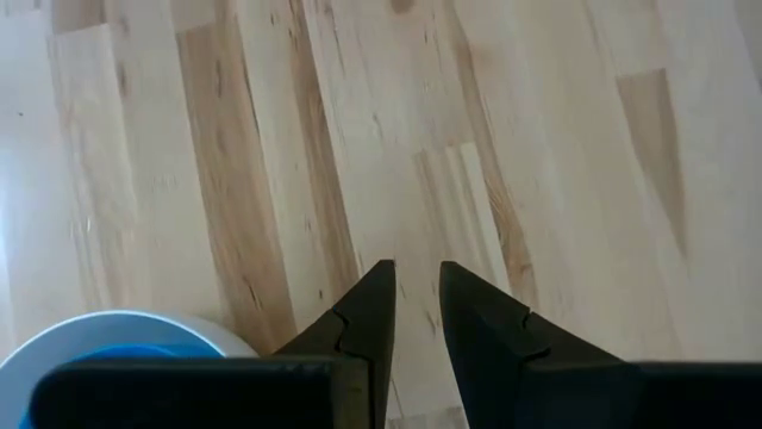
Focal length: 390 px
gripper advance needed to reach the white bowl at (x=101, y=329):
64 mm
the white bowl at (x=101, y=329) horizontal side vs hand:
left
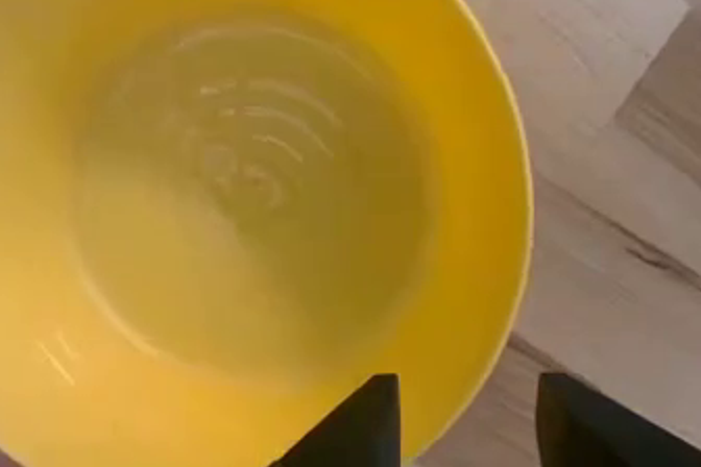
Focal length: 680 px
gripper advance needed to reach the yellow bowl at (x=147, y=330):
54 mm
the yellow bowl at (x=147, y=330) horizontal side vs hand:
left
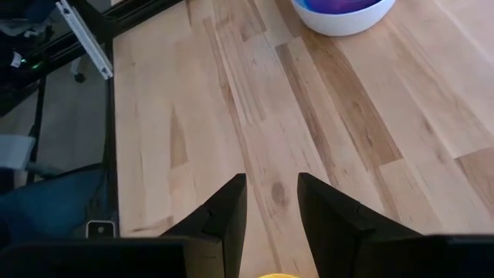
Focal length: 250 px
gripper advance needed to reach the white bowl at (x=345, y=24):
269 mm
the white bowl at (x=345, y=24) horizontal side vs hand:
right
